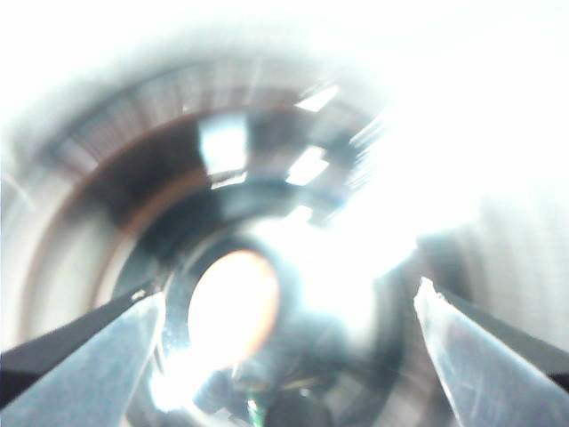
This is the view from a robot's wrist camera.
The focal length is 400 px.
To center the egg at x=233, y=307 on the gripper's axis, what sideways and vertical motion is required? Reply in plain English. To center the egg at x=233, y=307 on the tool axis, the gripper moves 3.8 cm left and 8.0 cm down.
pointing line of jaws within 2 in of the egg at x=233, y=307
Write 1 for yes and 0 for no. 0
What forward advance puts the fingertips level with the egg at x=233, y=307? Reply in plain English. Depth-wise, along the approach, the egg at x=233, y=307 lies in front of the fingers by 10.6 cm.
